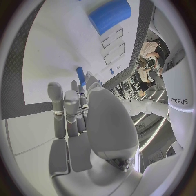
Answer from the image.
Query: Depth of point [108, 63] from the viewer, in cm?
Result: 15.7 cm
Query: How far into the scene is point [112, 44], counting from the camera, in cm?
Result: 10.5 cm
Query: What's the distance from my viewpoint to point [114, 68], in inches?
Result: 9.1 in
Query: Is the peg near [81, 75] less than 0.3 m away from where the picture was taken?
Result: Yes
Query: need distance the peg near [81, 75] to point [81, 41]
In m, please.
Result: 0.062 m
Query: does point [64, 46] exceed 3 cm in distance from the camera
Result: Yes
